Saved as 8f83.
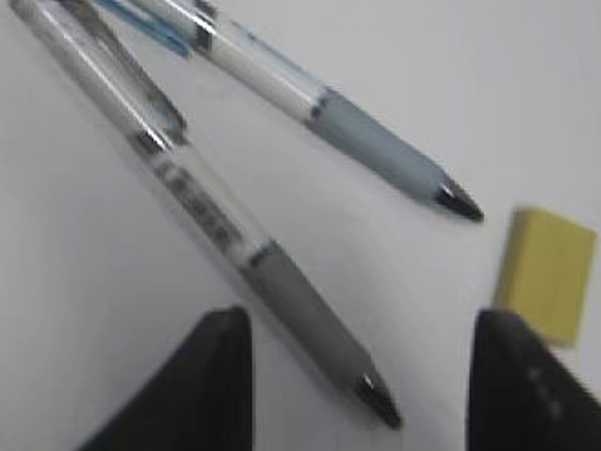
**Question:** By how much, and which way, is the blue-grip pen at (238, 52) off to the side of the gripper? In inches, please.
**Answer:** left 1.2 inches

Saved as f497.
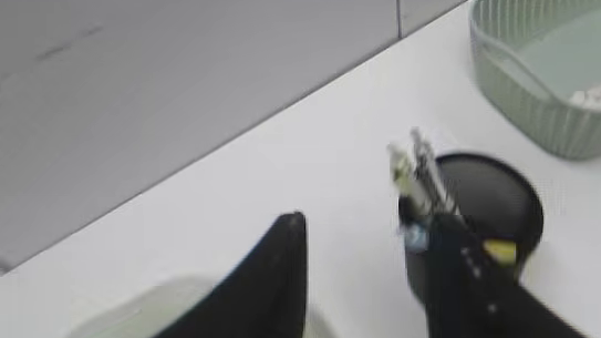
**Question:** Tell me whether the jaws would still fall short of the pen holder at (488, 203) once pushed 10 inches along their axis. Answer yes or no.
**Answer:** no

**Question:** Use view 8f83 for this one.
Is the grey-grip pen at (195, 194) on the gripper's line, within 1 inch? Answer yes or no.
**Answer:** no

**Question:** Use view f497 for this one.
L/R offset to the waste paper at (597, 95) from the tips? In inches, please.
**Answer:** right 7.5 inches

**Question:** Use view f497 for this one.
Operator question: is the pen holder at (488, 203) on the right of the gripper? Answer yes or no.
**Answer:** yes

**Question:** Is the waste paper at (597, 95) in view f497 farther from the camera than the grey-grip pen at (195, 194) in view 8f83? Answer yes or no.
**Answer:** yes

